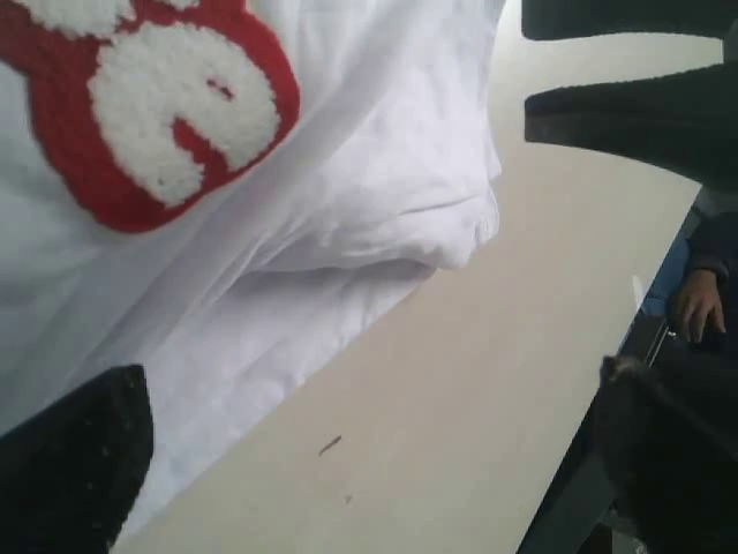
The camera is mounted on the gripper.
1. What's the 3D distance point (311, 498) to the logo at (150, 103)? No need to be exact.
19 cm
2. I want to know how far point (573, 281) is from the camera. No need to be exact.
46 cm
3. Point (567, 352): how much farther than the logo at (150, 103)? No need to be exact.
33 cm
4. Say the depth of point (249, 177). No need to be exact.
17 cm
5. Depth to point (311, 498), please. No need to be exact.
25 cm
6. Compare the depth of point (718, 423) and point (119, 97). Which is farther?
point (119, 97)
